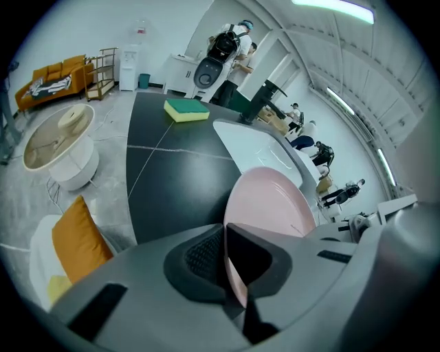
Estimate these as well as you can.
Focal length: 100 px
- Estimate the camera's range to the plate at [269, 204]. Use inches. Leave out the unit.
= 6.9
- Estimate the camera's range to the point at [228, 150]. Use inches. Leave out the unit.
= 8.7
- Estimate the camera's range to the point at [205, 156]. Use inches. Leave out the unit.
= 7.0
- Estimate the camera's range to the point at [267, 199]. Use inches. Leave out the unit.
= 7.0
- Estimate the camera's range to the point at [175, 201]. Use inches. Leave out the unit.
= 4.5
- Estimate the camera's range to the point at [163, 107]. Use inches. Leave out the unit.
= 7.7
